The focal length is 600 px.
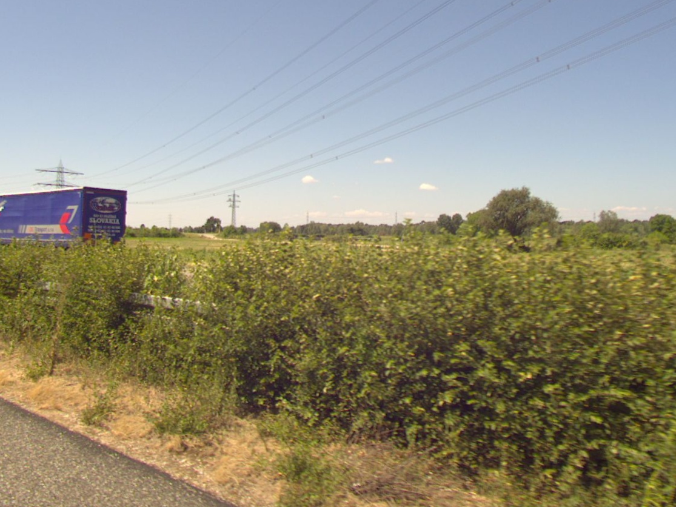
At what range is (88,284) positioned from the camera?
6898 mm

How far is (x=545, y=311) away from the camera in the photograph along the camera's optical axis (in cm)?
347

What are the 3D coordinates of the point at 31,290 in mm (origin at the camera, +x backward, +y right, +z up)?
(-7696, -3977, -467)

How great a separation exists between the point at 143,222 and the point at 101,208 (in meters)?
2.30

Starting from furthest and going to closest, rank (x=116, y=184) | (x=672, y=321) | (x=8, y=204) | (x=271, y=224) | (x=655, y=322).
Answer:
1. (x=8, y=204)
2. (x=116, y=184)
3. (x=271, y=224)
4. (x=672, y=321)
5. (x=655, y=322)

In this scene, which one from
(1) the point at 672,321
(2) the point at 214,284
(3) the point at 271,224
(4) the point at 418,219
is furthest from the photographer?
(2) the point at 214,284

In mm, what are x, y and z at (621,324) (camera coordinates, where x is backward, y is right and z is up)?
(-3300, 1494, -361)

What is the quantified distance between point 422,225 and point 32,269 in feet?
16.4

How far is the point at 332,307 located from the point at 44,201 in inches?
1041

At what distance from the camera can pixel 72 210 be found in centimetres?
3128

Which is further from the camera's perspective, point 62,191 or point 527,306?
point 62,191

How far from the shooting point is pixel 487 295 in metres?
3.46

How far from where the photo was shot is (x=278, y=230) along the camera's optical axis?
5.06 meters

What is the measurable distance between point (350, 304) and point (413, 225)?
32.3ft

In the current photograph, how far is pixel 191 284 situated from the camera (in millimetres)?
6590

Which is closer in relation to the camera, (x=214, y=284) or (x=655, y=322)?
(x=655, y=322)

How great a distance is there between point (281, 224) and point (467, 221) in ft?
5.51

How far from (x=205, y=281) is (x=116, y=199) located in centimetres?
2562

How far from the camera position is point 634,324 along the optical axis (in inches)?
127

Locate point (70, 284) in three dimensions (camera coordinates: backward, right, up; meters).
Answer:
(-7.22, -3.25, -0.35)

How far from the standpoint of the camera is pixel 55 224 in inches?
1278

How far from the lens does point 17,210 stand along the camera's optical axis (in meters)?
35.5

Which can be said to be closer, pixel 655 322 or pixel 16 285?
pixel 655 322
